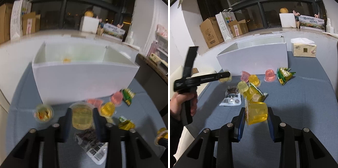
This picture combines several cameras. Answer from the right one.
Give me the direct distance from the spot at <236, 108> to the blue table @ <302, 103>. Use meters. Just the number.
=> 0.187
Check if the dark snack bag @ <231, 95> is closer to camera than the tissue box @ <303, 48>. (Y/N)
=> Y
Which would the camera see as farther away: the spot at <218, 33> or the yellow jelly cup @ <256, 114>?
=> spot at <218, 33>
